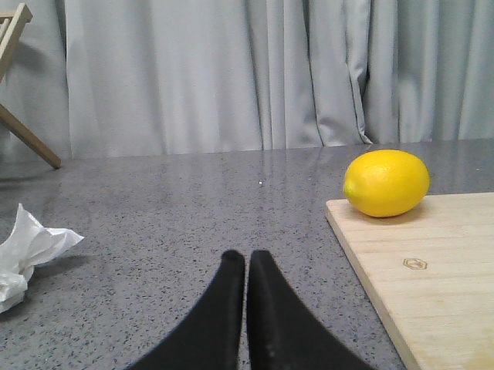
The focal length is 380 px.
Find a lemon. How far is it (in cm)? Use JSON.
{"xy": [388, 180], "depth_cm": 34.3}
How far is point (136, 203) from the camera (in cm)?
49.8
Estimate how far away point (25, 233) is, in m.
0.31
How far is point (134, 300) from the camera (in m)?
0.30
